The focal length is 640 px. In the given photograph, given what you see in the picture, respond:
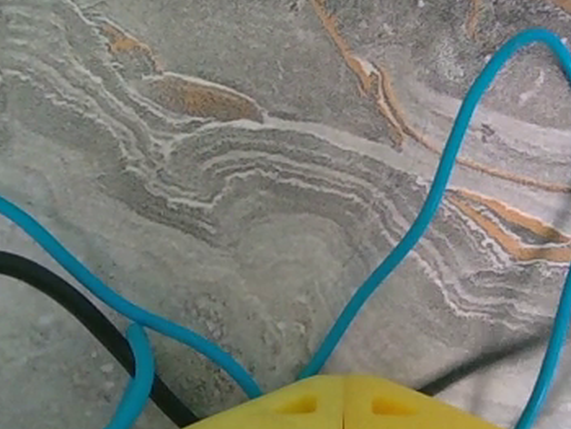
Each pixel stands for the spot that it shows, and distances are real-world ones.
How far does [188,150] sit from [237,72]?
0.013 metres

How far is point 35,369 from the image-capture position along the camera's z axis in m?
0.092

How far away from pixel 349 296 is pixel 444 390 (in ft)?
0.069

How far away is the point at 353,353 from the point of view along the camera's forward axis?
0.317ft

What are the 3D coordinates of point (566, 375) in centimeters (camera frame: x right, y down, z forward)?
(4.5, 2.6, 10.0)

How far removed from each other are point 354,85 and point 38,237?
5.0 cm

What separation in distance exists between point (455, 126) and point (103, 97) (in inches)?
2.04

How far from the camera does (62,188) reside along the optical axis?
9.1 centimetres

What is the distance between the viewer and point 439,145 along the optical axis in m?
0.096

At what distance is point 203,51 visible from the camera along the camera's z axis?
0.092 metres

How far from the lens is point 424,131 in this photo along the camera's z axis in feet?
0.313

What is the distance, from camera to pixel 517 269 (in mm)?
98

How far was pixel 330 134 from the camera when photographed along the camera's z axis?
3.70 inches

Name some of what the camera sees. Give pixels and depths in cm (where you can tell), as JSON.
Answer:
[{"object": "table", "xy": [292, 23], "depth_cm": 9.2}, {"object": "thin blue cable", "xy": [540, 35]}]

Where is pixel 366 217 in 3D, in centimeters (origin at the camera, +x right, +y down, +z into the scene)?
(1.2, 0.0, 9.5)
